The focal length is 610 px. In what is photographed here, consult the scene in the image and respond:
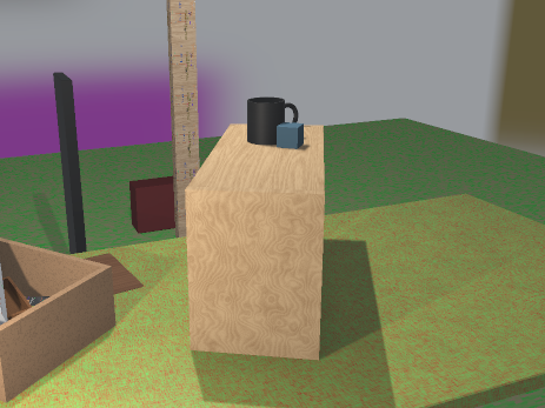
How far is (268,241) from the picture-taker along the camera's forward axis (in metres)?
0.980

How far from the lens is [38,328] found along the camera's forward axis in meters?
0.940

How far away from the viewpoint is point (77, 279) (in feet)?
3.667

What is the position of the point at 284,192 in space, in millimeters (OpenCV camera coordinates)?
(17, -18, 955)

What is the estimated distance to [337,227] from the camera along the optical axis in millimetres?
1622

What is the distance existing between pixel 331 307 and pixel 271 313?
226mm

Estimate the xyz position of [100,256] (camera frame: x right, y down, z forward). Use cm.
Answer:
(-40.3, 12.5, 141.3)

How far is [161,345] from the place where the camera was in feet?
3.507

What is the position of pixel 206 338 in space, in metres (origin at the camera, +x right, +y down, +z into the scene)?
(-0.113, 0.229, 1.047)

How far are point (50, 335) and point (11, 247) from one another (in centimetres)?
29.1

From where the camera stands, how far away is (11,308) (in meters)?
1.077

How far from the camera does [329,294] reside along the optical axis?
1266 mm

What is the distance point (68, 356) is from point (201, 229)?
318 mm

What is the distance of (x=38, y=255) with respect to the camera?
1.147m

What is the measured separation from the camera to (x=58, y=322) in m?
0.980
